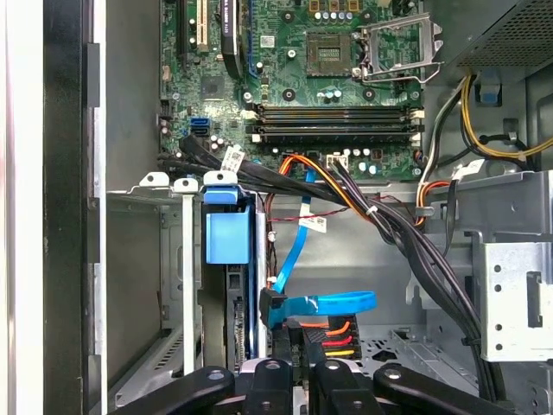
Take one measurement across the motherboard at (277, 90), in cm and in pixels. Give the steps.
Actual size ~ 24.3 cm
Edges: (161, 90), (421, 90)
Size in pixels = 421 - 161 = 260 px
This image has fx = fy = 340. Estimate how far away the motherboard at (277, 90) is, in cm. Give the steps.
Distance = focal length * actual size / size in pixels = 340 * 24.3 / 260 = 31.8 cm
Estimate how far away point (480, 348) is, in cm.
19.7
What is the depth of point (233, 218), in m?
0.177
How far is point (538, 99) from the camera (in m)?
0.317
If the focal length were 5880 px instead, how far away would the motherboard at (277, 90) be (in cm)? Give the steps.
Distance = focal length * actual size / size in pixels = 5880 * 24.3 / 260 = 549.6 cm
